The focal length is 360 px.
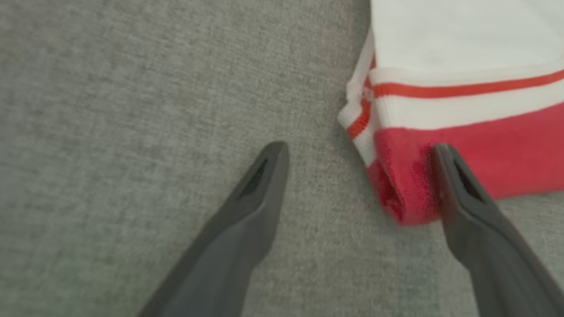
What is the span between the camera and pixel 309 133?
0.104 m

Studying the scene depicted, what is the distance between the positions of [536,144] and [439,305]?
0.066 meters

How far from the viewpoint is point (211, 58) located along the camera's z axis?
0.339 ft

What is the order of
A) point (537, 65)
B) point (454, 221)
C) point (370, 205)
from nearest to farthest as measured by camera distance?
point (454, 221) → point (370, 205) → point (537, 65)

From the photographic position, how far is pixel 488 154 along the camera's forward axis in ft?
0.356

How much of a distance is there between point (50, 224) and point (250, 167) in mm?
42

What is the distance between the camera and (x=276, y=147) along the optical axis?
0.094m

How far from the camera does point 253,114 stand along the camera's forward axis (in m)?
0.101

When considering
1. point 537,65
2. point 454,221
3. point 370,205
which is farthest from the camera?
point 537,65

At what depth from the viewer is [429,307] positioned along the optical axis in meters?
0.097

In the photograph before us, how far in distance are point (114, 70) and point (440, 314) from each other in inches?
4.25

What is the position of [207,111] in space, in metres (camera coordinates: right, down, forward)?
(-0.019, -0.013, 0.098)

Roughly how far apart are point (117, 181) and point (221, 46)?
0.149ft

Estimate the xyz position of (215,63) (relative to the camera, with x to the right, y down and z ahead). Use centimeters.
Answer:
(-1.8, -2.7, 10.3)

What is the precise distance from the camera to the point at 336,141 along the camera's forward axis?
10.5 cm

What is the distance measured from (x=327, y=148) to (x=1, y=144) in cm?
7.4

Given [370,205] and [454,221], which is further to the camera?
[370,205]

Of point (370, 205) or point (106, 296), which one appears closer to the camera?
point (106, 296)

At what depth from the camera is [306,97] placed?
10.7 centimetres

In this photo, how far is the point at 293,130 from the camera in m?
0.103

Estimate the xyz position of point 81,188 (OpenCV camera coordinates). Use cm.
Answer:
(-4.2, 0.6, 8.5)

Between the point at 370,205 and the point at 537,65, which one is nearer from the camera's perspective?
the point at 370,205

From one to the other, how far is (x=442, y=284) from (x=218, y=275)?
0.067 meters
